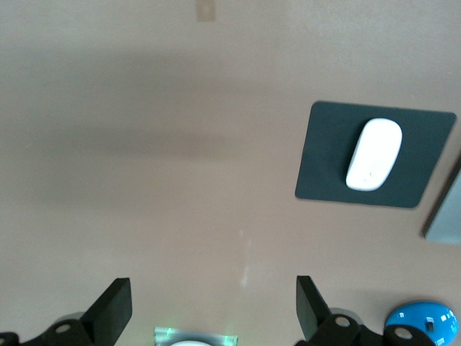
Q1. How broad is the mouse at (377,151)?
A1. Roughly 60 mm.

Q2. How long is the mouse at (377,151) please?
A2. Roughly 113 mm.

Q3. From this vantage point, how far off is the mouse at (377,151)?
A3. Roughly 397 mm.

